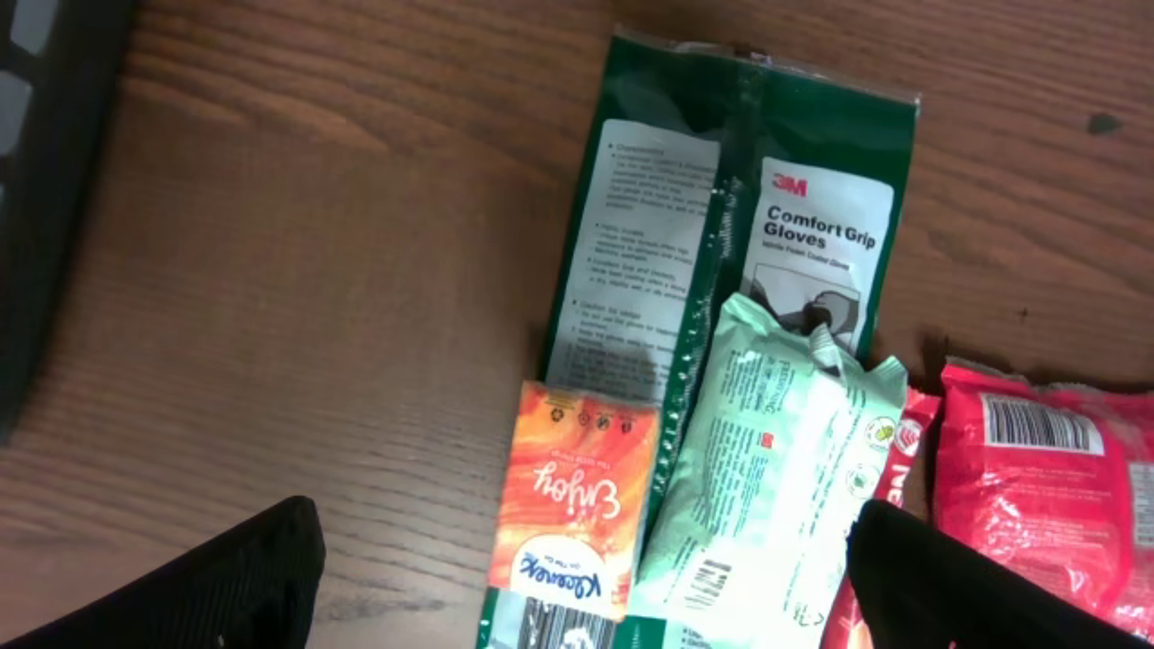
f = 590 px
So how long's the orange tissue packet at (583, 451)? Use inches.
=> around 2.9 inches
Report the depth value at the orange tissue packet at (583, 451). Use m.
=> around 0.204 meters
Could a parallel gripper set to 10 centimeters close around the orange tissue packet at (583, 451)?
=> yes
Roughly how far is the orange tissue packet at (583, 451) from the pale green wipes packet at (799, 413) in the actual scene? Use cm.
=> around 8.1 centimeters
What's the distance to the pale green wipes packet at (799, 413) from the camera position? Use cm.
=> around 21.4 centimeters
